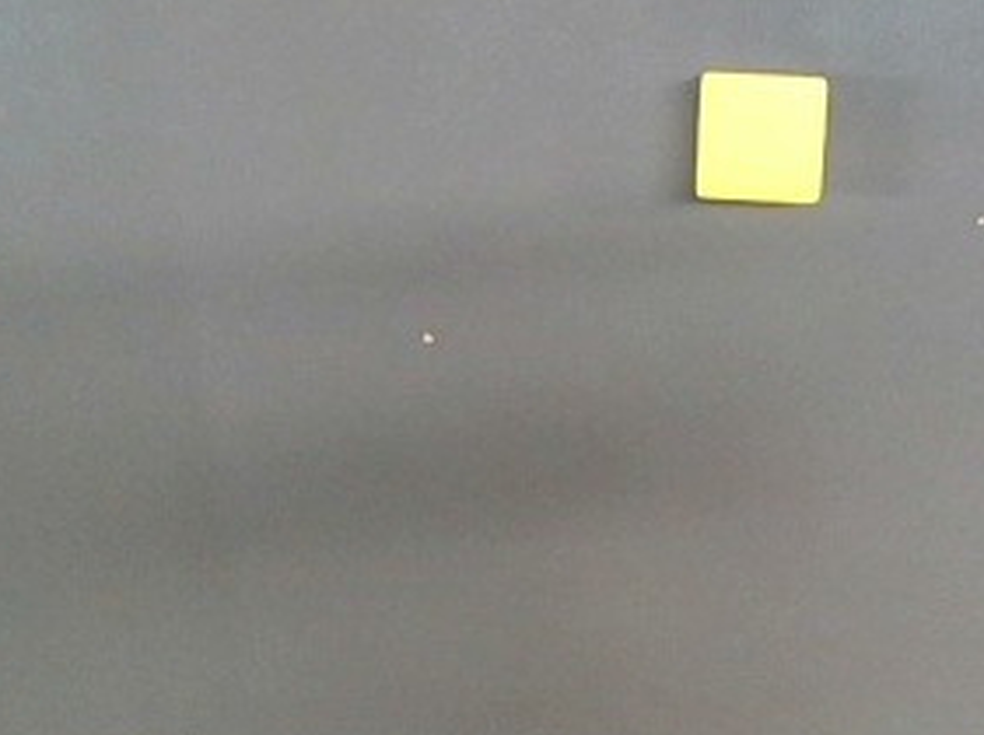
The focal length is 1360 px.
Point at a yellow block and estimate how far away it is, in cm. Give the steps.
Location: (765, 120)
Endpoints: (698, 133), (823, 142)
Size in pixels = sqrt((823 - 698)^2 + (142 - 133)^2) = 125 px
Real size: about 5.0 cm
Distance from the camera = focal length * real size / size in pixels = 1360 * 5.0 / 125 = 54.4 cm
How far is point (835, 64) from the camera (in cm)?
56.8
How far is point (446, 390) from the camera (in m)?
0.605
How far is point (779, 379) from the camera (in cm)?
59.3
